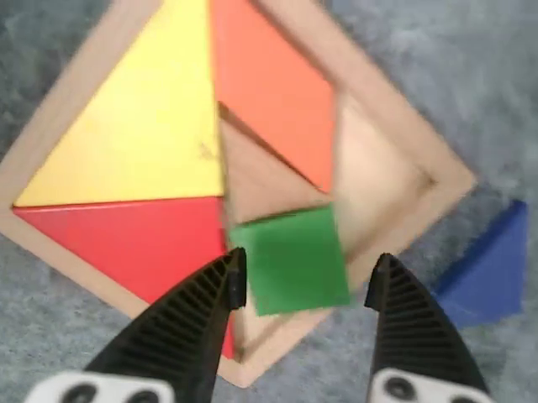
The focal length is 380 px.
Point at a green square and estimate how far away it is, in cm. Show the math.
Pixel: (294, 260)
Opposite edges: (279, 214), (300, 310)
Span in the image = sqrt((300 - 279)^2 + (310 - 214)^2) = 98 px
True span: about 4.0 cm
Distance = focal length * true span / span in the image = 380 * 4.0 / 98 = 15.5 cm
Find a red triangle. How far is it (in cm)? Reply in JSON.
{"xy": [127, 236], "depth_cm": 14.2}
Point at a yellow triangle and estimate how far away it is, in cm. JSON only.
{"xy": [142, 142], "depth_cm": 13.1}
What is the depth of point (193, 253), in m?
0.145
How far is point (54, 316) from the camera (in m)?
0.163
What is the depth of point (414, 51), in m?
0.134
